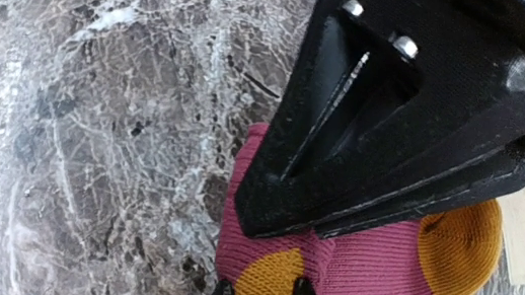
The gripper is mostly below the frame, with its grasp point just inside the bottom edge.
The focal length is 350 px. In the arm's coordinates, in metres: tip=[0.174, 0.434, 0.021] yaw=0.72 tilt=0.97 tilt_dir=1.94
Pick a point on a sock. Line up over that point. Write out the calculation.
Sock: at (404, 271)
Spot straight below the gripper: (264, 293)
Error right in the image ≈ 0.070 m
Error up in the image ≈ 0.002 m
Image right, in the arm's axes = (cos(yaw), sin(yaw)) = (cos(0.72), sin(0.72)) = (0.752, 0.659)
Image up, in the arm's axes = (-sin(yaw), cos(yaw)) = (-0.659, 0.752)
Move = error right × image right + error up × image up = 0.070 × (0.752, 0.659) + 0.002 × (-0.659, 0.752) = (0.051, 0.048) m
New position = tip + move = (0.174, 0.434) + (0.051, 0.048) = (0.225, 0.482) m
Length of the move = √(0.051² + 0.048²) = 0.070 m
Already lined up (within 0.02 m)? 0.070 ≥ 0.02, so no
